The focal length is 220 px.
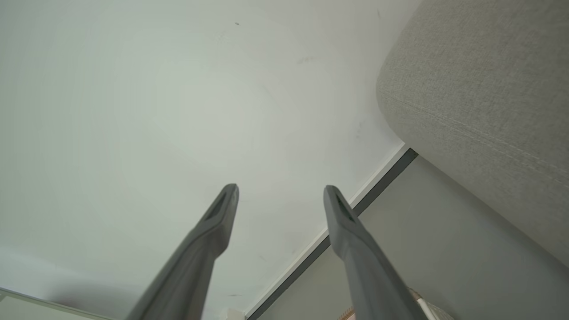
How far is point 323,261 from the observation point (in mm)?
805

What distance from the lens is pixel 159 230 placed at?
72.1cm

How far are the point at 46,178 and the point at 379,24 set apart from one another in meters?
0.96

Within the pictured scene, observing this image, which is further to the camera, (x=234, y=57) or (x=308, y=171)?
(x=308, y=171)

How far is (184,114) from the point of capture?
537 millimetres

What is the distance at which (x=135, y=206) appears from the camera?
66.8cm

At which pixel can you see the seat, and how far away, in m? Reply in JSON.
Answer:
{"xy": [480, 88], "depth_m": 0.198}

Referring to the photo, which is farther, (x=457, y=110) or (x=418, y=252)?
(x=418, y=252)

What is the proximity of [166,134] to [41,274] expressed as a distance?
2.777ft

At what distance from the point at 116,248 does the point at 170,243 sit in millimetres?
198

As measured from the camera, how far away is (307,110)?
21.74 inches

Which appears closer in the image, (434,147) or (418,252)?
(434,147)

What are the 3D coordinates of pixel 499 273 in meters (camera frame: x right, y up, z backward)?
(0.399, -0.176, -0.369)

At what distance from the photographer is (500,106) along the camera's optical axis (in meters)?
0.18

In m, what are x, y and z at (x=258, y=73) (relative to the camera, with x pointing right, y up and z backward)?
(-0.055, 0.241, -0.500)

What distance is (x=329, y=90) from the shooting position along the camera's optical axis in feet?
1.74

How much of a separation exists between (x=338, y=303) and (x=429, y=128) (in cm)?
59.9

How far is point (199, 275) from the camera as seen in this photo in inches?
2.70
